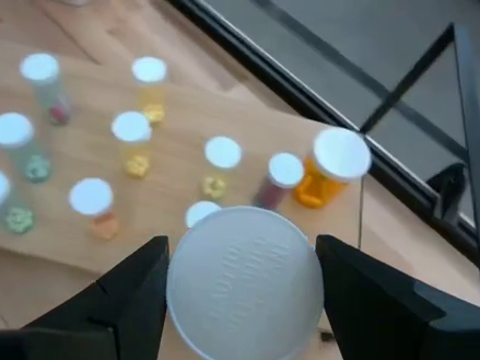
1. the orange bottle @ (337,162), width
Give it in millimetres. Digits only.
37
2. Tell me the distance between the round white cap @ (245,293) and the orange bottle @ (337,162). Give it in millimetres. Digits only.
189
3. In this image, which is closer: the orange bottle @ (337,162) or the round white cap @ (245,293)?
round white cap
